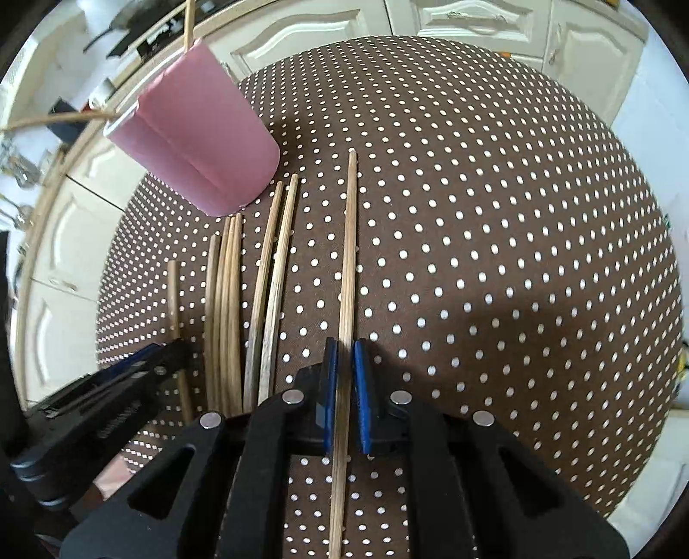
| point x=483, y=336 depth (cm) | 11.1 |
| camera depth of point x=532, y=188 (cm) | 12.0 |
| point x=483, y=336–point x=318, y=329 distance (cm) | 8.2 |
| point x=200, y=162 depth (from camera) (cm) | 12.7 |
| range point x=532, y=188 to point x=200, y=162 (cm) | 19.5 |
